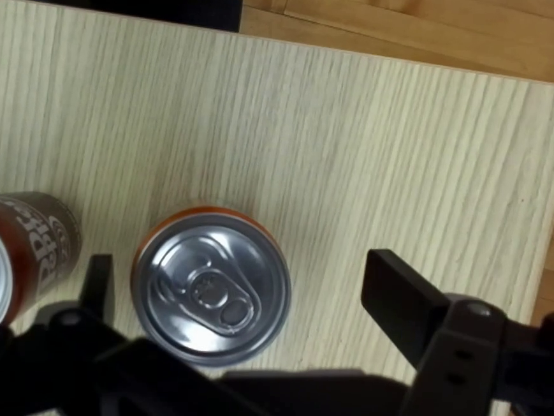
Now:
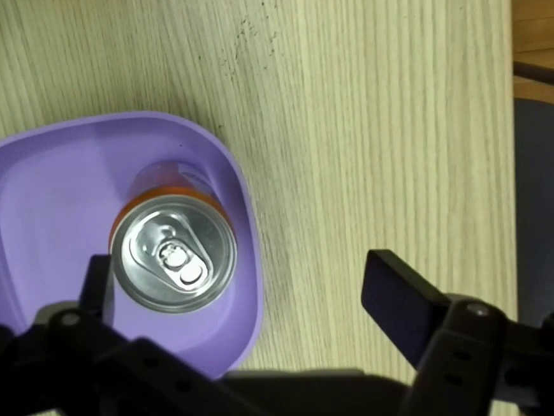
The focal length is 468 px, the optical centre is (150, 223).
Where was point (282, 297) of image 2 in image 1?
out of view
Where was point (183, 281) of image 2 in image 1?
moved
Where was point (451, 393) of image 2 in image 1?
on the gripper
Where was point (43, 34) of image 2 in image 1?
hidden
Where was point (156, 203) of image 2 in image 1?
moved
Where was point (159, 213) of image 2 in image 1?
moved
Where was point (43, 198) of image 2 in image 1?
out of view
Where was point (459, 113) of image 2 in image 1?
out of view
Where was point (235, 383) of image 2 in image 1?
on the gripper
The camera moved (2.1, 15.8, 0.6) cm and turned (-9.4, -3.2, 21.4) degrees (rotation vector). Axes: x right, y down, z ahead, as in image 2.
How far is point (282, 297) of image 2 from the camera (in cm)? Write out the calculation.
Same point in image 1: out of view, so can't triangulate
Depth by eye ≈ 32.0 cm
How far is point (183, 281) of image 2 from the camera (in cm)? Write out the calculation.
Same point in image 1: it moved, so can't triangulate
Depth by eye ≈ 20.1 cm
